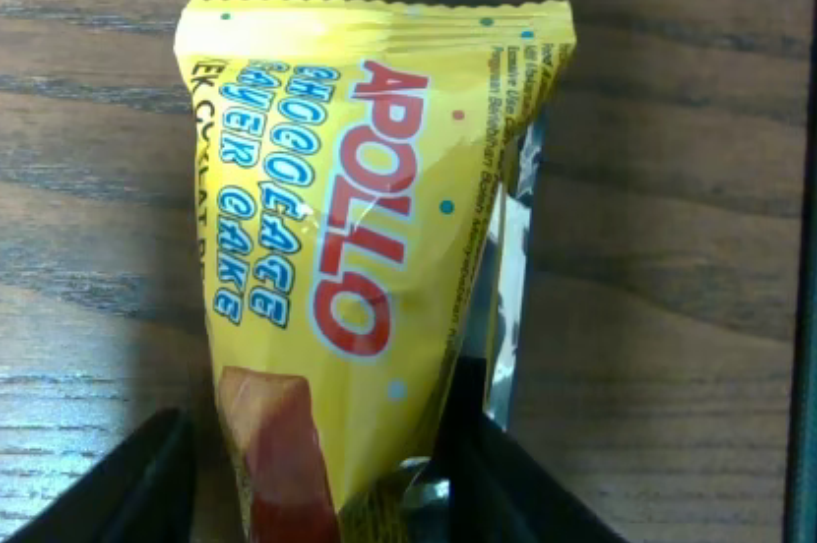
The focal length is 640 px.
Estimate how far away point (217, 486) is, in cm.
10.0
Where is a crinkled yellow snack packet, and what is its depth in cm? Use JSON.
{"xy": [367, 99], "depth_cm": 7.7}
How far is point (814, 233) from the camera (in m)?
0.099
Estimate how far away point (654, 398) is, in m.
0.100
